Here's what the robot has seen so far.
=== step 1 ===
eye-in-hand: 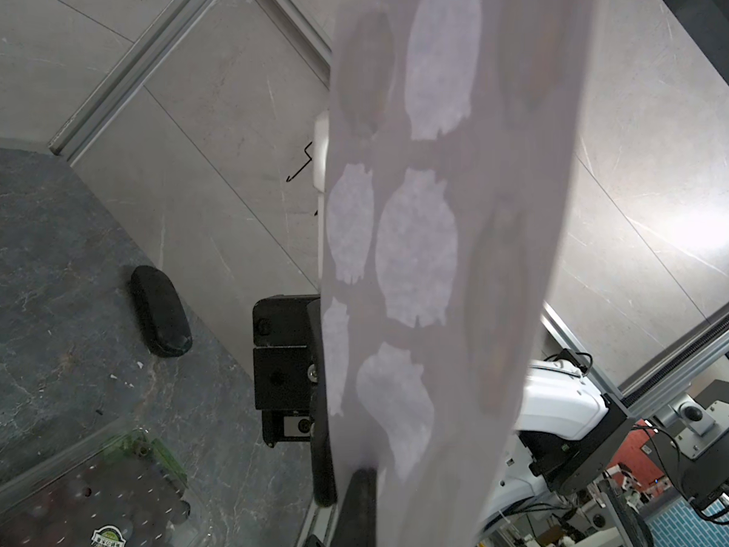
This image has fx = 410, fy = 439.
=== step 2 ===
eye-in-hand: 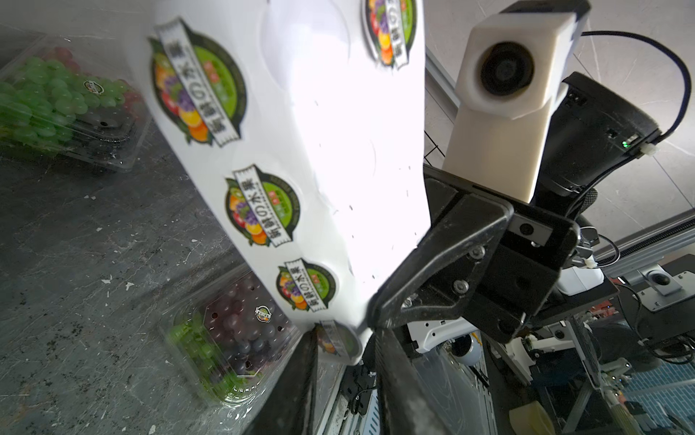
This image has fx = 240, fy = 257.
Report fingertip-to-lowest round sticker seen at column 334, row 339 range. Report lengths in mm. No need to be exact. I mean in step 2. about 7 mm
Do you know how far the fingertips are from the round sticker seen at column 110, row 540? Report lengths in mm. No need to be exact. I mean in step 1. about 331 mm
